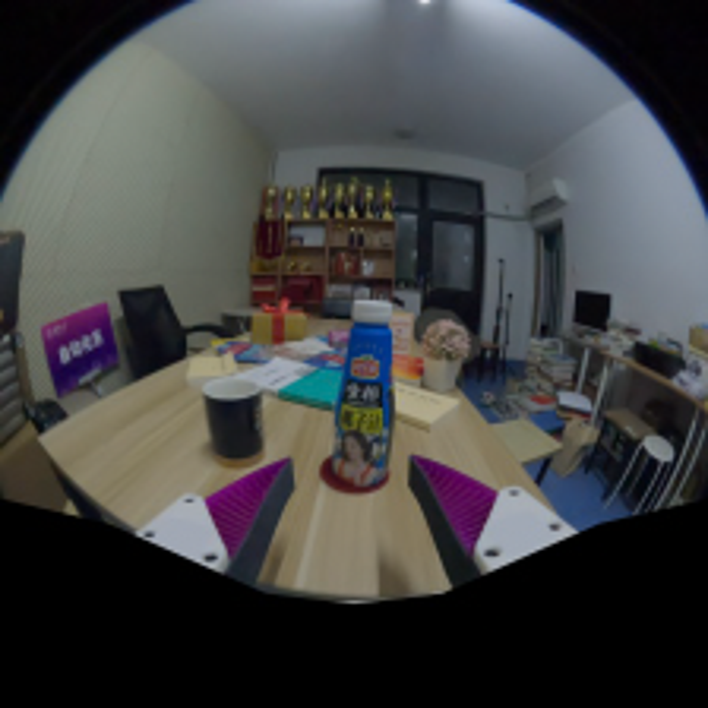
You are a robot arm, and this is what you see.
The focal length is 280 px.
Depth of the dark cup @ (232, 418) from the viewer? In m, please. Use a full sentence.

In this image, the depth of the dark cup @ (232, 418) is roughly 0.306 metres.

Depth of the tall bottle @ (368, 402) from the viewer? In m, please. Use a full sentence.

In this image, the depth of the tall bottle @ (368, 402) is roughly 0.290 metres.

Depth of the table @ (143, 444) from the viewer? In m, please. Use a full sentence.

In this image, the depth of the table @ (143, 444) is roughly 0.315 metres.

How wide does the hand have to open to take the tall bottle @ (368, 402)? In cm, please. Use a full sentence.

Edge to edge, the tall bottle @ (368, 402) spans 5.8 centimetres.

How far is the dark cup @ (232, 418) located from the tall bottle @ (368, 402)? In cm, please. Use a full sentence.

In the real scene, the dark cup @ (232, 418) and the tall bottle @ (368, 402) are separated by 16.6 centimetres, point to point.

